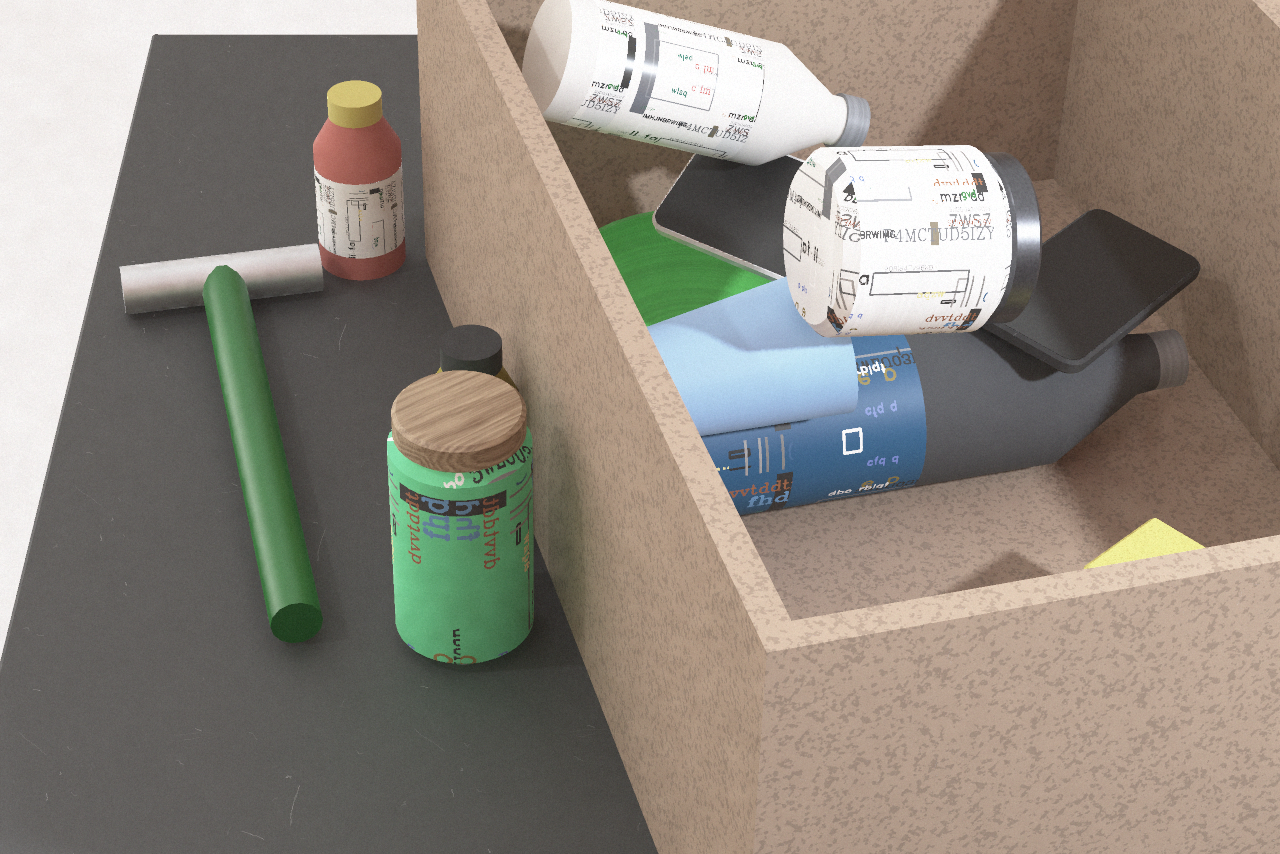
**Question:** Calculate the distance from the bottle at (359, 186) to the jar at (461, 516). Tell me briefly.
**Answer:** About 34 cm apart.

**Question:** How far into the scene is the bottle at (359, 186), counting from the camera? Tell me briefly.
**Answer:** Estimated at 142 cm.

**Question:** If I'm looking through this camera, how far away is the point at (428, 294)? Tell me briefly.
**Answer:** Maybe 145 cm.

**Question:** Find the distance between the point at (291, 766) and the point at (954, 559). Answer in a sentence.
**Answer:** I get 35 cm.

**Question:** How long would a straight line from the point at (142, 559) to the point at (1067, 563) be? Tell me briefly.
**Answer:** ~46 cm

